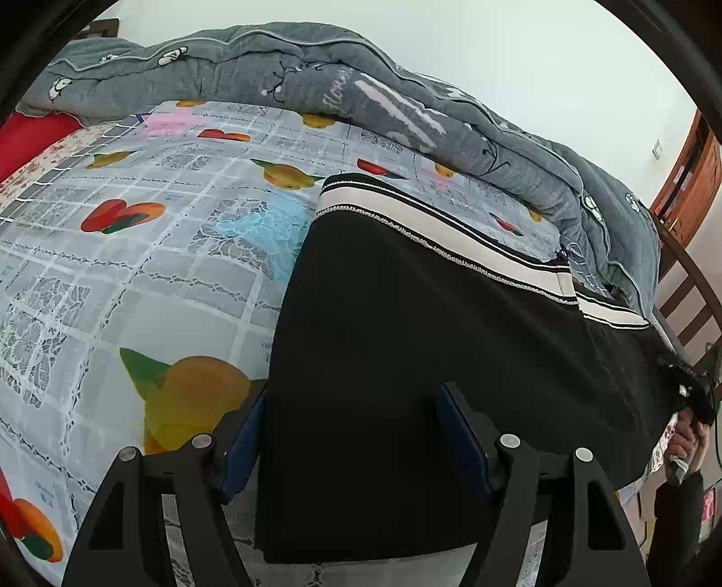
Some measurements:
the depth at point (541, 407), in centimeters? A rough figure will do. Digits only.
13
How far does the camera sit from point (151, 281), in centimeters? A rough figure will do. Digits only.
13
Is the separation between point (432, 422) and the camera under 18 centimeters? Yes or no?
Yes
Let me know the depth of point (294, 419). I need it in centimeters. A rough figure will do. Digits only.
10
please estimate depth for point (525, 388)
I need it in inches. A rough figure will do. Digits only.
5
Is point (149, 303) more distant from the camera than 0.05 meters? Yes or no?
Yes
